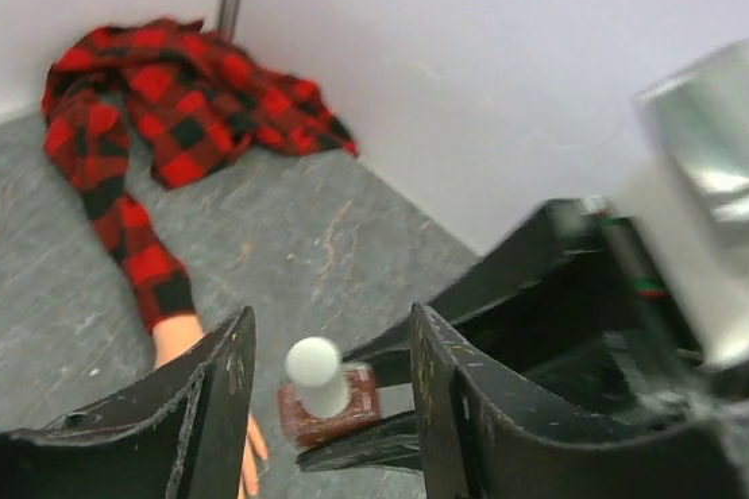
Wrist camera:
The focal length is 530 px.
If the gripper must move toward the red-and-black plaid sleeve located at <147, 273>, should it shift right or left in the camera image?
Left
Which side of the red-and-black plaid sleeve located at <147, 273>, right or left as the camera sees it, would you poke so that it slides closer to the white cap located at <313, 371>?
Left
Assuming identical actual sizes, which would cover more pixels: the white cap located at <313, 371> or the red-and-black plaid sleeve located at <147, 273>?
The white cap
